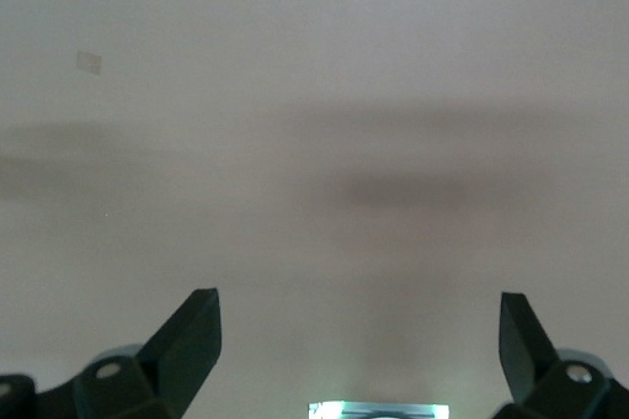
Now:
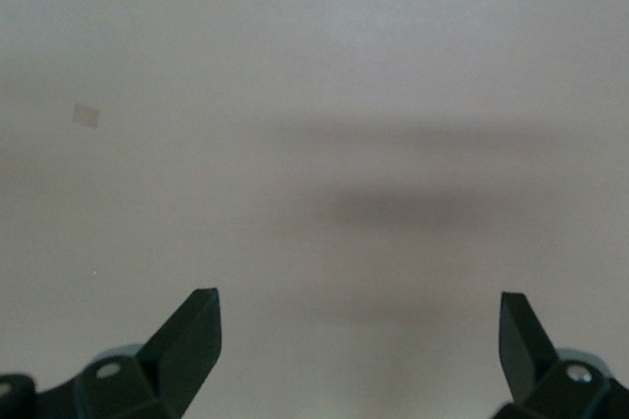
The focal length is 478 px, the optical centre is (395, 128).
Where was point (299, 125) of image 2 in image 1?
[296, 66]
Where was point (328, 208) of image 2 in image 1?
[326, 148]
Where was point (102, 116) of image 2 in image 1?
[105, 62]
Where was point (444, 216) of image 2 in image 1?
[439, 153]
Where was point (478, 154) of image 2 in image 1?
[471, 91]
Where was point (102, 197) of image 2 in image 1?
[109, 142]
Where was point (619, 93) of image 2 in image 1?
[610, 26]
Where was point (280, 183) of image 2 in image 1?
[279, 123]
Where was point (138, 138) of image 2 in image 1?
[140, 83]
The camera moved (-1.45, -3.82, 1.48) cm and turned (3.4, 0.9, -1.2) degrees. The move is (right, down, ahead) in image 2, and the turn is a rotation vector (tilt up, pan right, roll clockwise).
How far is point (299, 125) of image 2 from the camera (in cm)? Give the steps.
Match in image 1: (296, 66)
Lens distortion: small
Without the rotation = (296, 66) rotated by (-3.4, -0.9, 1.2) degrees = (290, 92)
Shift in y = 92 - 125 = -33 px
Pixels from centre = 92 - 128 = -36 px
Depth = (focal length * move down - pixels from centre * move ahead) / shift = (478 * (-3.82) - (-36) * 1.48) / (-33) = (-1825.96 - (-53.28)) / (-33) = -1772.68 / (-33) = 53.7 cm
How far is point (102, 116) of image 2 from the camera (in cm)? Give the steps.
Match in image 1: (105, 62)
Lens distortion: small
Without the rotation = (105, 62) rotated by (-3.4, -0.9, 1.2) degrees = (98, 84)
Shift in y = 84 - 116 = -32 px
Pixels from centre = 84 - 128 = -44 px
Depth = (focal length * move down - pixels from centre * move ahead) / shift = (478 * (-3.82) - (-44) * 1.48) / (-32) = (-1825.96 - (-65.12)) / (-32) = -1760.84 / (-32) = 55.0 cm
